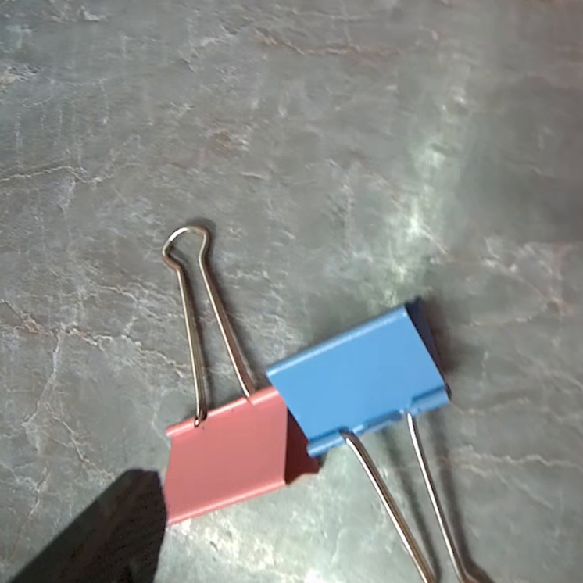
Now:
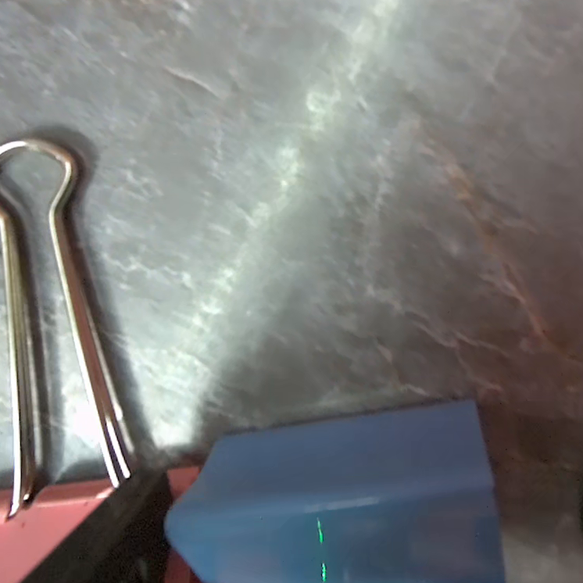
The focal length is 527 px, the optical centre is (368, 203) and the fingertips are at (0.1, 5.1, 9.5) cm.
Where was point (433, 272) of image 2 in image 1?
[383, 235]
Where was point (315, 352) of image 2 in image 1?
[334, 295]
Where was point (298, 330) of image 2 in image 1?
[324, 286]
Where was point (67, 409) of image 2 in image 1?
[218, 362]
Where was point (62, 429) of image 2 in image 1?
[217, 374]
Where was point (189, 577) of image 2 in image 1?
[286, 416]
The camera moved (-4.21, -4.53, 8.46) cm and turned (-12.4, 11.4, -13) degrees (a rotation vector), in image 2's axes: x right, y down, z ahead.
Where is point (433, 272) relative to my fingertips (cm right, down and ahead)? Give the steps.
Same point in image 1: (383, 235)
Lens distortion: small
With the camera's turn undone = (383, 235) rotated by (12.4, -11.4, 13) degrees = (283, 111)
Parallax in y = 111 − 272 = -161 px
Pixels from centre = 111 − 203 = -92 px
Depth = (focal length × move down − pixels from centre × move ahead) / parallax = (527 × (-4.53) − (-92) × 8.46) / (-161) = (-2387.31 − (-778.32)) / (-161) = -1608.99 / (-161) = 10.0 cm
Right of the camera = (x − centre x) × depth / focal length = (433 − 368) × 10.0 / 527 = 1.2 cm
Down from the camera = (y − centre y) × depth / focal length = (272 − 203) × 10.0 / 527 = 1.3 cm
From the fingertips = (right, down, depth) − fingertips = (1.2, 1.3, 10.0) − (0.1, 5.1, 9.5) = (1.1, -3.8, 0.5) cm
Would the fingertips close on that exact spot? no
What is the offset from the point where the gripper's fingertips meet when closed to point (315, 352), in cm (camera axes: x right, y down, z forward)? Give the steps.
Same point in image 1: (334, 295)
Lens distortion: small
With the camera's turn undone = (334, 295) rotated by (12.4, -11.4, 13) degrees = (220, 159)
Parallax in y = 159 − 352 = -193 px
Pixels from centre = 159 − 203 = -44 px
Depth = (focal length × move down − pixels from centre × move ahead) / parallax = (527 × (-4.53) − (-44) × 8.46) / (-193) = (-2387.31 − (-372.24)) / (-193) = -2015.07 / (-193) = 10.4 cm
Right of the camera ≈ -1.1 cm
Down from the camera ≈ 2.8 cm
From the fingertips = (right, down, depth) − fingertips = (-1.1, 2.8, 10.4) − (0.1, 5.1, 9.5) = (-1.2, -2.3, 0.9) cm
Would the fingertips close on that exact spot? no
